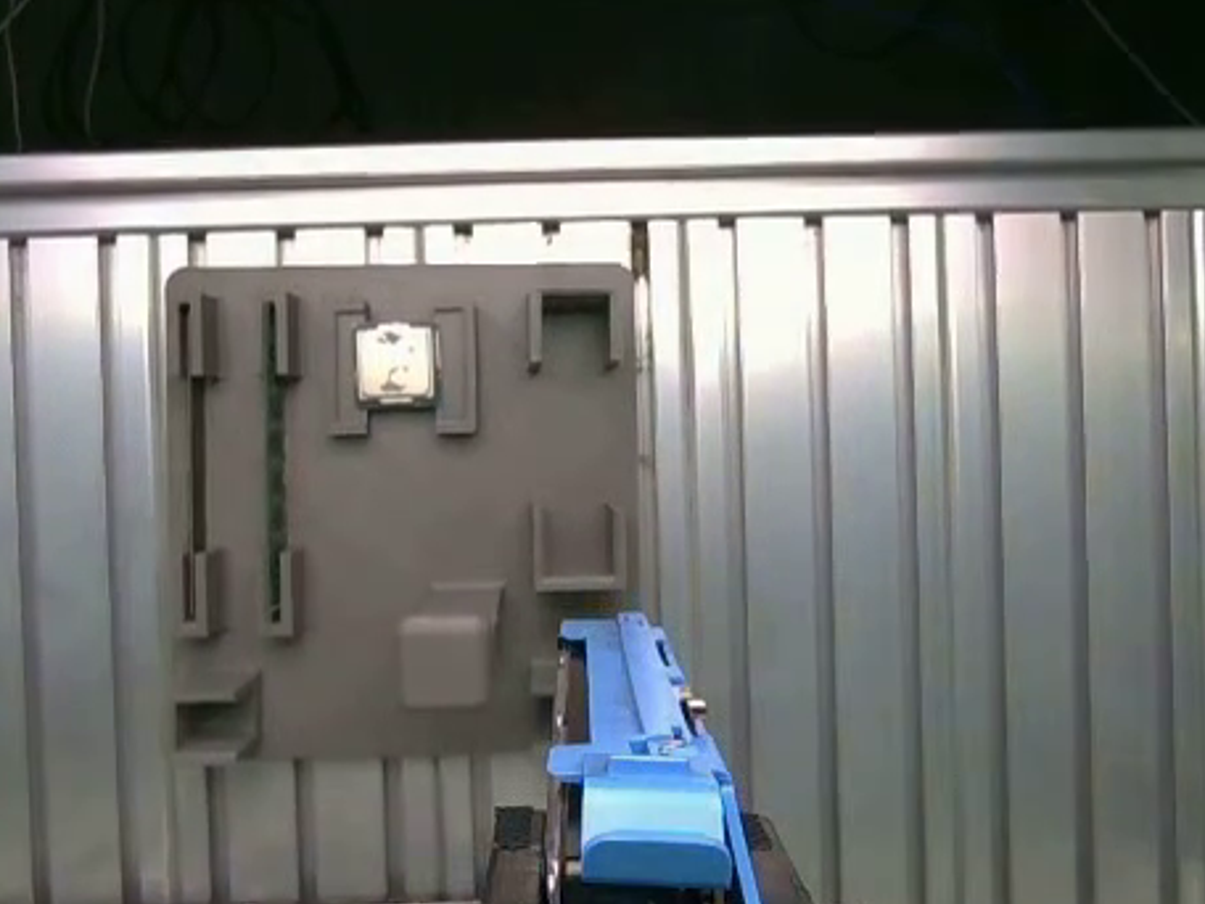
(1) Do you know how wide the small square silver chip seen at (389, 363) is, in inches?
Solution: 1.3 in
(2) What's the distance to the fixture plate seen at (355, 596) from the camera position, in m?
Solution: 0.461 m
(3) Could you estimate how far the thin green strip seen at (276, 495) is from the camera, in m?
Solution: 0.454 m
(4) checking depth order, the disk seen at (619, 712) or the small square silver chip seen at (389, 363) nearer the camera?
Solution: The disk
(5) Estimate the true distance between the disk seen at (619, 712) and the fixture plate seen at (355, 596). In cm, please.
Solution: 31.1 cm
